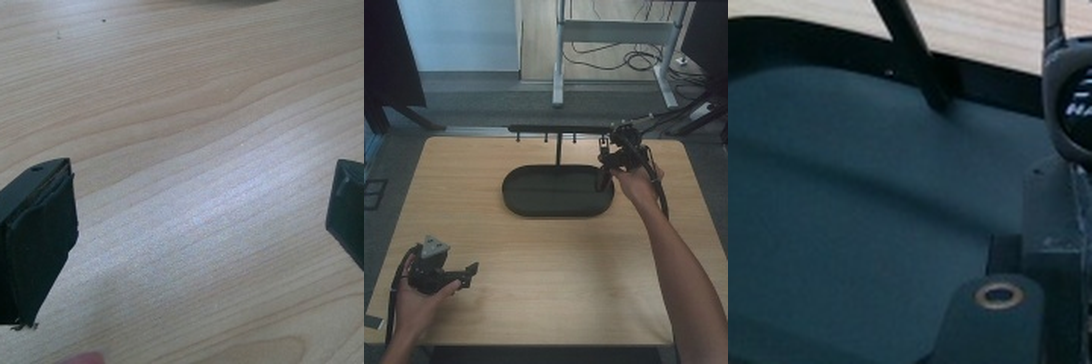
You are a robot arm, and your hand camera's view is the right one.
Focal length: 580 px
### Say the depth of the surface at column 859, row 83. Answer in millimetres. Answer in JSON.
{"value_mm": 315}

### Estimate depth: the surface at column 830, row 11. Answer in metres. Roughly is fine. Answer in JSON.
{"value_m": 0.35}

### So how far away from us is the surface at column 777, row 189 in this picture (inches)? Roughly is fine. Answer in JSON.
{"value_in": 12}

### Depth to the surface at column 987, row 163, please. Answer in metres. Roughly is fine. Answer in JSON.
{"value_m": 0.28}

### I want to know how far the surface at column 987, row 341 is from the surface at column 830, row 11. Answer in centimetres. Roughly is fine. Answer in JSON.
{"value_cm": 31}

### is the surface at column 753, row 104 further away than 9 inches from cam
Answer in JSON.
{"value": true}

